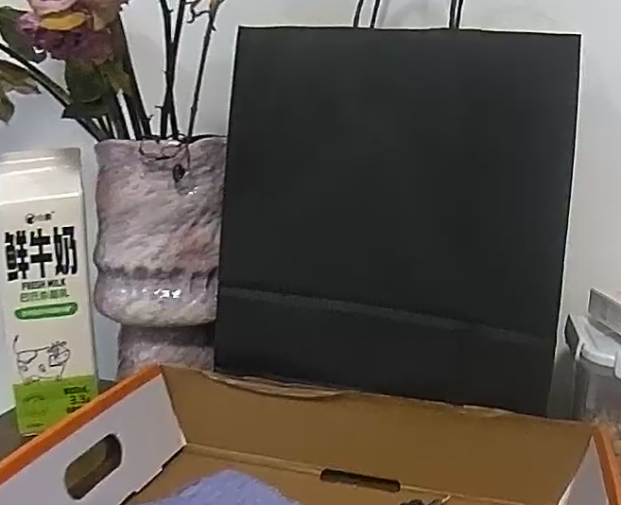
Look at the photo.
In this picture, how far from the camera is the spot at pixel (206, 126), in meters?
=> 0.643 m.
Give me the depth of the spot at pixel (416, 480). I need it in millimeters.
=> 474 mm.
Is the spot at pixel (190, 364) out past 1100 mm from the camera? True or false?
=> False.
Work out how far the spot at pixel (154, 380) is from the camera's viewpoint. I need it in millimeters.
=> 507 mm.
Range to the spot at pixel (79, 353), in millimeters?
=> 547 mm.
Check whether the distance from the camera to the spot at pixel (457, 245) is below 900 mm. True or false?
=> True.
